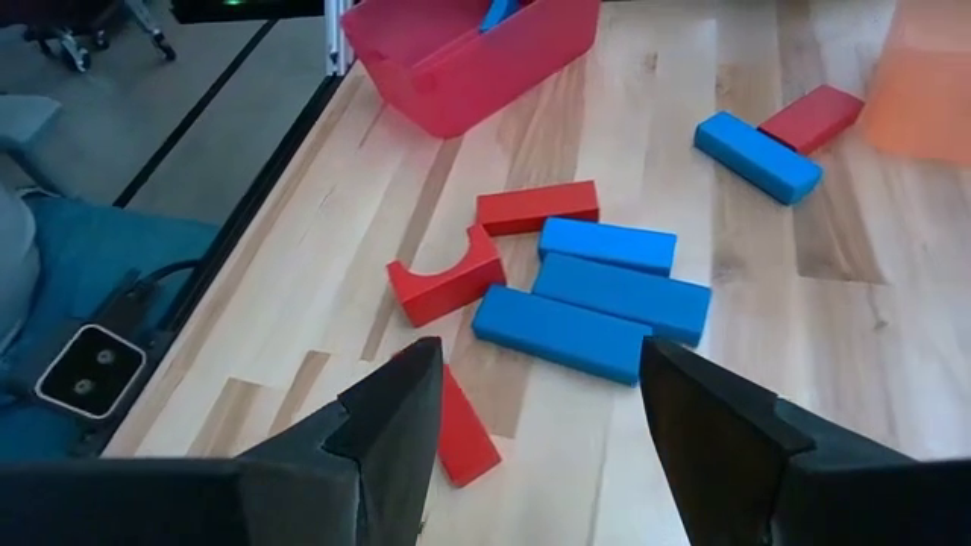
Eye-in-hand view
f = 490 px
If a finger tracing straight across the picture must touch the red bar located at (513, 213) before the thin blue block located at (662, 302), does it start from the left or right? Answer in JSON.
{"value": "left"}
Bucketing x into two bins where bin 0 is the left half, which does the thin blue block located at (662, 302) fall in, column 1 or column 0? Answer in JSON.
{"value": "column 1"}
